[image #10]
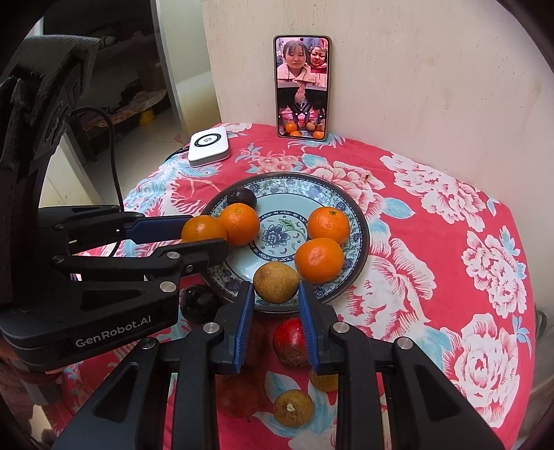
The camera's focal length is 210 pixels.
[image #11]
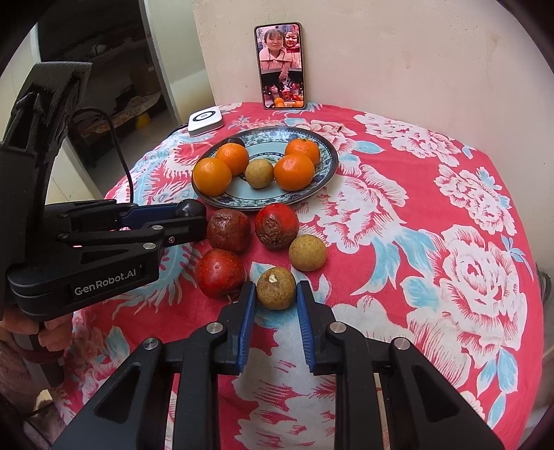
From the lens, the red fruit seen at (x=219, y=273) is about 0.116 metres away.
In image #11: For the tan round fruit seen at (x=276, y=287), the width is 0.022 metres.
